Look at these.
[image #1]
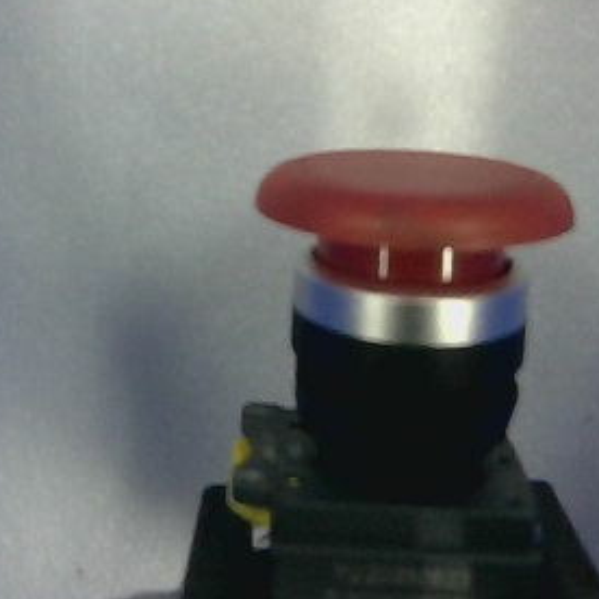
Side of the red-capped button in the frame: right.
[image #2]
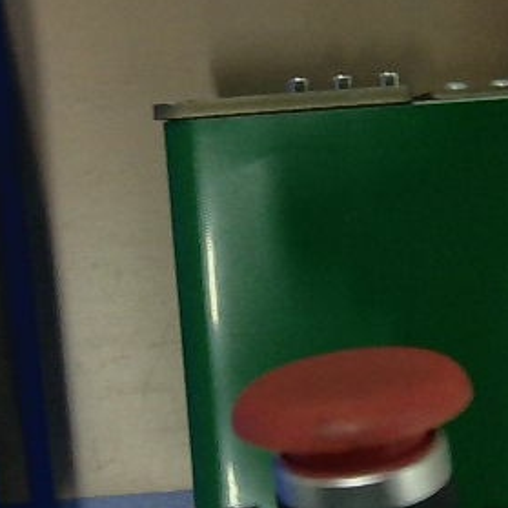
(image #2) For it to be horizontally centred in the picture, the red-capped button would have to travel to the left.
